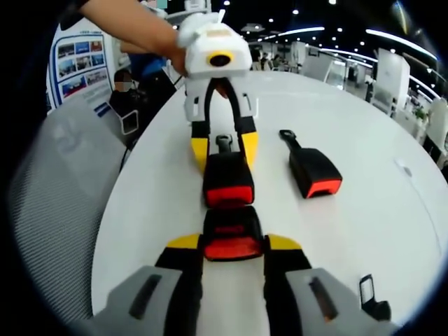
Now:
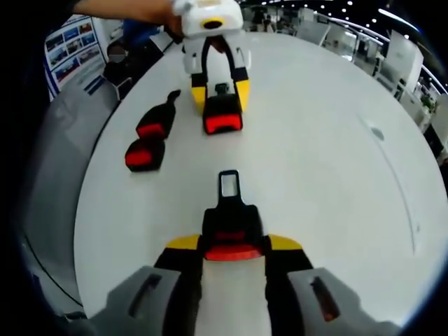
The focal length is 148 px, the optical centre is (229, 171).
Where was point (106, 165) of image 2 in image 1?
[136, 235]
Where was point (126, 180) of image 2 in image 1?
hidden
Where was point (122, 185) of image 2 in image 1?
hidden
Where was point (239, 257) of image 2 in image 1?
moved
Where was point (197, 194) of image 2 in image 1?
hidden
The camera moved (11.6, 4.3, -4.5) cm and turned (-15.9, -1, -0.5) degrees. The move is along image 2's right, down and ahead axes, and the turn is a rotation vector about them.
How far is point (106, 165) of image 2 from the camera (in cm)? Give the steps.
Match in image 1: (136, 235)
Lens distortion: too large to triangulate
Depth by eye ~ 19.4 cm
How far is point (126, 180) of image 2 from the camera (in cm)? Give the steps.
Match in image 1: hidden, so can't triangulate
Depth by eye ~ 17.3 cm
